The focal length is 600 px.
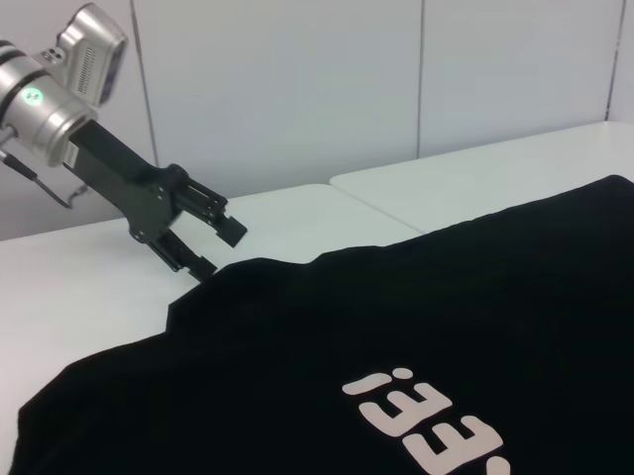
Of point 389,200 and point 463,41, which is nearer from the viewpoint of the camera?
point 389,200

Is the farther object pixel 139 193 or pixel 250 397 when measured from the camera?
pixel 139 193

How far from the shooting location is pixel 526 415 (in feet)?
1.211

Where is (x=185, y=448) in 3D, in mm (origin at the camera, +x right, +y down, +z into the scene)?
(-79, 121, 349)

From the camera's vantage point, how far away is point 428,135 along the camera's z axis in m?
0.934

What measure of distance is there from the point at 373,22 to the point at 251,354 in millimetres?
564

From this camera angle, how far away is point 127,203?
497 millimetres

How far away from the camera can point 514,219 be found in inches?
26.26

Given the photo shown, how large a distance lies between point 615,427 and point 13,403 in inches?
14.98

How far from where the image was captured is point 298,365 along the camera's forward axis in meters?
0.421

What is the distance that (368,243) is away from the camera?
62.5 cm

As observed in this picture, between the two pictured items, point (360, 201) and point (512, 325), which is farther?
point (360, 201)

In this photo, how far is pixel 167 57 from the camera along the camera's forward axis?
736 millimetres

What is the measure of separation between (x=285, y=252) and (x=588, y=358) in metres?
0.300

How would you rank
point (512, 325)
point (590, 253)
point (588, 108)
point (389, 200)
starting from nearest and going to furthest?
point (512, 325)
point (590, 253)
point (389, 200)
point (588, 108)

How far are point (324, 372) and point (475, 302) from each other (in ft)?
0.516

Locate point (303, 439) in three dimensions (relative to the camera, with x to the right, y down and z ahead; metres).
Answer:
(-0.011, 0.118, 0.354)

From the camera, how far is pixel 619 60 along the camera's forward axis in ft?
3.362

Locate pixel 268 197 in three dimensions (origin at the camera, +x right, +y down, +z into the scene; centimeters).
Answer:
(-7.0, -5.4, 77.9)

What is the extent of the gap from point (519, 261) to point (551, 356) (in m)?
0.157

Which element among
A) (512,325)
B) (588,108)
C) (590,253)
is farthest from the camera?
(588,108)

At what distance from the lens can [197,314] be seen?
484mm
